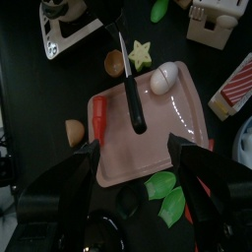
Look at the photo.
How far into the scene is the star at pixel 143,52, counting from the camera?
0.308 m
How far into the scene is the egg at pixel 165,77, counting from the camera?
0.271 m
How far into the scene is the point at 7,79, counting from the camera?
0.393 m
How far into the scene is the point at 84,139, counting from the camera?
0.310 m
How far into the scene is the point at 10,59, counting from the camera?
0.407 m
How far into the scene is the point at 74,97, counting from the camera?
0.337 m
